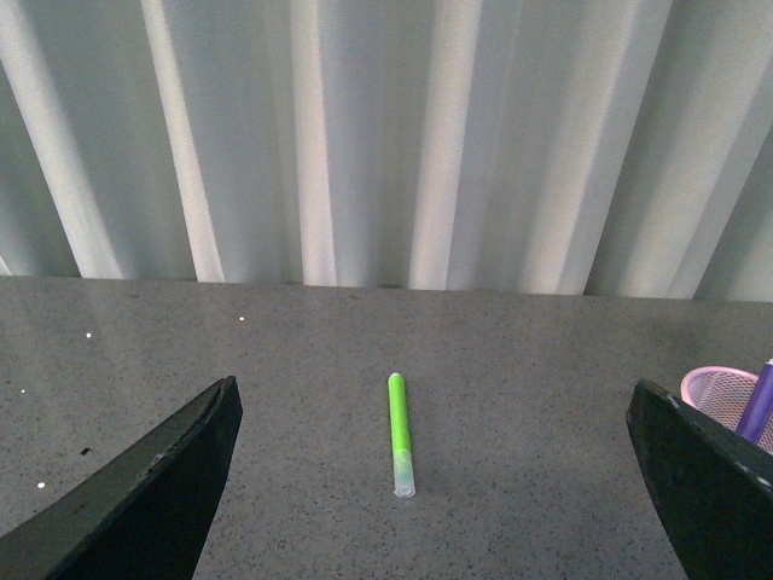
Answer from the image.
The gap from the gripper tips to the lime-green marker at (x=399, y=407) is around 14.3 inches.
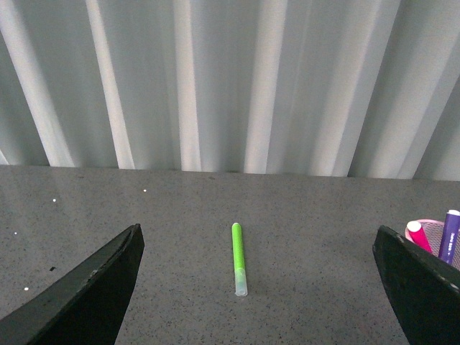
The gap from the gripper tips to the lime-green marker at (x=237, y=237) is around 14.7 inches.
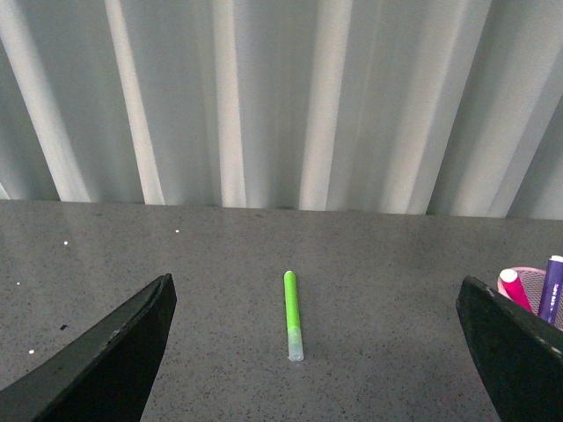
The gap from the gripper tips to the pink pen at (x=511, y=280) is around 14.5 inches.
